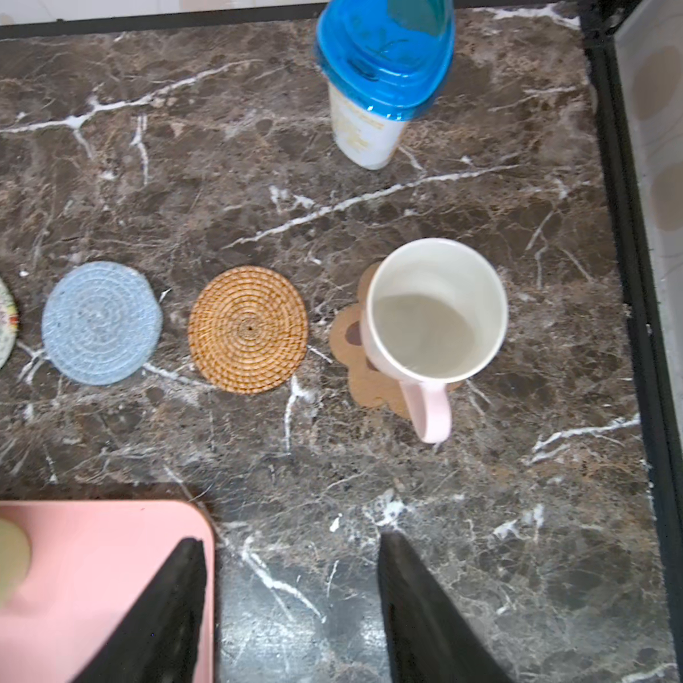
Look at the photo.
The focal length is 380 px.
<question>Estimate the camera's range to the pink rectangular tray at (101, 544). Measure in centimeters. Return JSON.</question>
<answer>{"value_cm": 31.7}</answer>
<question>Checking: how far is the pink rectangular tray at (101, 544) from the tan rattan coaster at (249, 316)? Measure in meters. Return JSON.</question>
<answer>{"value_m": 0.215}</answer>
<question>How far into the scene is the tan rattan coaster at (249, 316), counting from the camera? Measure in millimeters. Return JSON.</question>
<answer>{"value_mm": 339}</answer>
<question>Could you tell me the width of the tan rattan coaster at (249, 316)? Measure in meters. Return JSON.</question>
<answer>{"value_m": 0.105}</answer>
